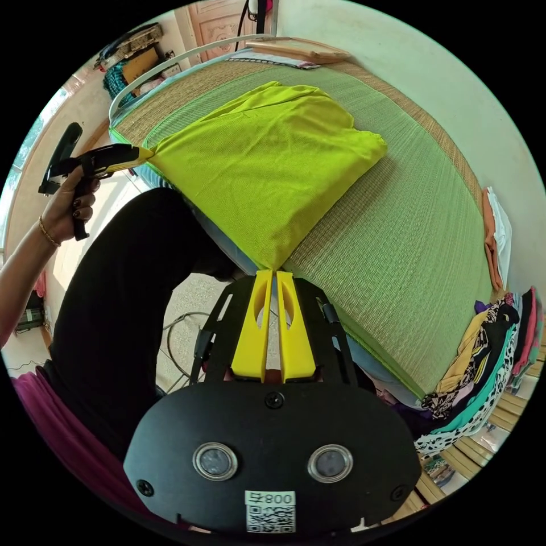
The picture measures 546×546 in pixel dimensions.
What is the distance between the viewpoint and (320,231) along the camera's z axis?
19.3 cm

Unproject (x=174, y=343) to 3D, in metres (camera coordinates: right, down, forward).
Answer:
(-0.533, 0.366, 0.739)

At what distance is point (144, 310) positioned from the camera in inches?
6.35

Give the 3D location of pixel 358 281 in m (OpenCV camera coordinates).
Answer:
(0.116, 0.005, 0.192)

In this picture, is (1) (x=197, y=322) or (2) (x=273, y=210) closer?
(2) (x=273, y=210)

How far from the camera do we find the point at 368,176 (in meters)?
0.20

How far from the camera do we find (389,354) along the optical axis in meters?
0.19

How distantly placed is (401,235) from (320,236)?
0.466 ft

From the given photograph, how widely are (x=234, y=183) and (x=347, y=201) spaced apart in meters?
0.15

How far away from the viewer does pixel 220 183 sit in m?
0.17

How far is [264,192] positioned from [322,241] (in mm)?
94

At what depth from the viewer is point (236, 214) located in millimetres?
169

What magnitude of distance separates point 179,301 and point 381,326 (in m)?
0.84

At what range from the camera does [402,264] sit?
191 millimetres

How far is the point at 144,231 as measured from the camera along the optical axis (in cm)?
16.4

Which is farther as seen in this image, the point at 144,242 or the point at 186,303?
the point at 186,303

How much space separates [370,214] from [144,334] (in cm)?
35.3

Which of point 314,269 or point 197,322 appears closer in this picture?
point 314,269

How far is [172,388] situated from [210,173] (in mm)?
1133

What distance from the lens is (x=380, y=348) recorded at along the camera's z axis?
188 millimetres

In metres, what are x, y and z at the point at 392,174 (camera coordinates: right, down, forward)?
(0.223, -0.189, 0.201)
